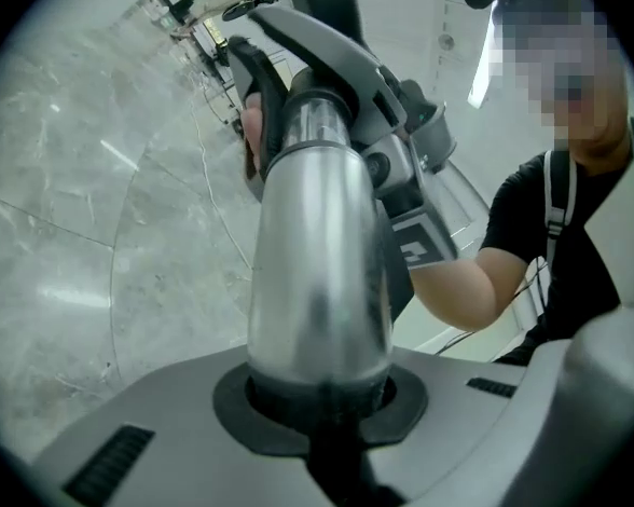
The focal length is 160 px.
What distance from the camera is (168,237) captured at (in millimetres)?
419

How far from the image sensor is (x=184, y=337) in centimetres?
33.7

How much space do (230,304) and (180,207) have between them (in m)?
0.435

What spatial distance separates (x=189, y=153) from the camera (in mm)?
673

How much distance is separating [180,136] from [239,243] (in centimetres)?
71.9

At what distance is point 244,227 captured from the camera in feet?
3.379

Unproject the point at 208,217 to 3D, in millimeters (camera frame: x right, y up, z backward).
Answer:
(-517, 174, -685)

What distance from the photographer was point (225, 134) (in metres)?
1.477

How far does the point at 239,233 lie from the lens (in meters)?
0.939

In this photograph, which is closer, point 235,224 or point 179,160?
point 179,160

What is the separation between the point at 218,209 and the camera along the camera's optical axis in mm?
794

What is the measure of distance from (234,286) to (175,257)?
0.296 m

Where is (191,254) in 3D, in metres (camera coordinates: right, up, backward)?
(-0.447, -0.002, -0.496)

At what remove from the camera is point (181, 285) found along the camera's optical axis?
40.5cm

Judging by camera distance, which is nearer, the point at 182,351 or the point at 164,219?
the point at 182,351

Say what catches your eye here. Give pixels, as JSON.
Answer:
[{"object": "bare forearm", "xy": [456, 288]}, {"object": "shiny silver metal vacuum wand", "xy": [322, 249]}]

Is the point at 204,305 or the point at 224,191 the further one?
the point at 224,191

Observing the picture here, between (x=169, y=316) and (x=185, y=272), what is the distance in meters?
0.163
